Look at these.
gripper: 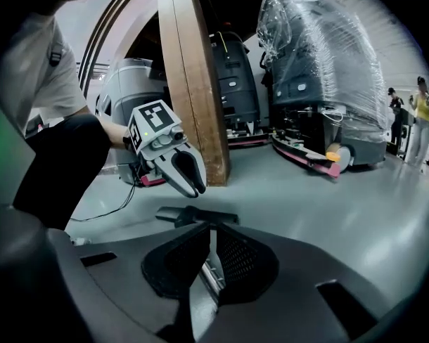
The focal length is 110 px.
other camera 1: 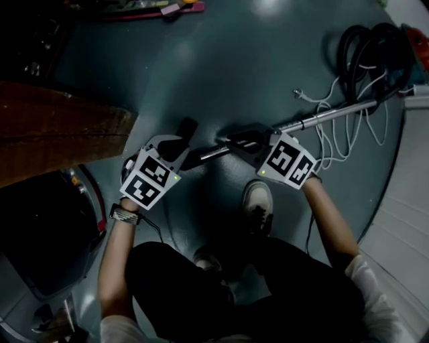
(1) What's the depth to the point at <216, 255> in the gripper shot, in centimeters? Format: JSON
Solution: {"value_cm": 20.0}
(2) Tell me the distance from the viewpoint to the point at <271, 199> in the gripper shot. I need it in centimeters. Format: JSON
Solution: {"value_cm": 32.6}
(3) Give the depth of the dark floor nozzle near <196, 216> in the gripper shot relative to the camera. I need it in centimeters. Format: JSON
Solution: {"value_cm": 27.1}
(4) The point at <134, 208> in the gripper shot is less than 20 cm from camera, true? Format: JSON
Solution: {"value": false}
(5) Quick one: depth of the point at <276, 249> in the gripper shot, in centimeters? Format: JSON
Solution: {"value_cm": 5.0}
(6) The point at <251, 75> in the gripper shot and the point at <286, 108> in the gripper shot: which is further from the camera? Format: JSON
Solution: {"value": "point at <251, 75> in the gripper shot"}
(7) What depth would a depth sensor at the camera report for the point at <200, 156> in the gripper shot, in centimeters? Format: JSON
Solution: {"value_cm": 23.7}
